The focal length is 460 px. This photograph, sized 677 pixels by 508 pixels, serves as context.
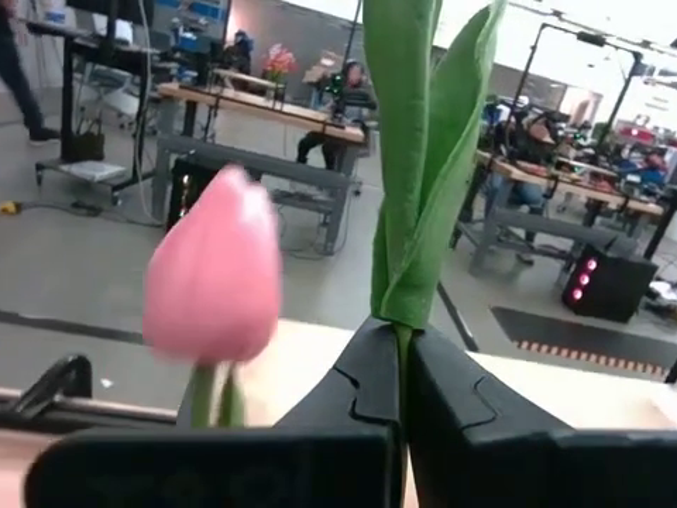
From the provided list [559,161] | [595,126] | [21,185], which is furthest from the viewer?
[595,126]

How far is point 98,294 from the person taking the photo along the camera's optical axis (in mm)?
2087

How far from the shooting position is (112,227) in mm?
2716

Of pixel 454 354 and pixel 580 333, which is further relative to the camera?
pixel 580 333

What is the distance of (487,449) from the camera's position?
51 mm

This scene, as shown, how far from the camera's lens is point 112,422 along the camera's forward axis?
1.282 ft

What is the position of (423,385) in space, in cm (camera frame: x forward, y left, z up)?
(7.6, -1.4, -2.2)

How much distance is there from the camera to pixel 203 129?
312.3 cm

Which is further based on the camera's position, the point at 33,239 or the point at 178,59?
the point at 178,59

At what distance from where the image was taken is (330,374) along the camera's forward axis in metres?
0.07

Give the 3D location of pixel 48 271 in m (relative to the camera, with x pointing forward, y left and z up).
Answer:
(2.156, 1.334, -0.082)

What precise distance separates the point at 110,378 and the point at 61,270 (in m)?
0.83

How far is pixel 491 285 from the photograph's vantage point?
10.875ft

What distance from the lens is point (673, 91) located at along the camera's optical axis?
384.8cm

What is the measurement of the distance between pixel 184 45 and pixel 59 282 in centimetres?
177.7

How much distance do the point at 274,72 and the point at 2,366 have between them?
2207 mm

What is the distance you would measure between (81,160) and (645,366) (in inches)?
153.23
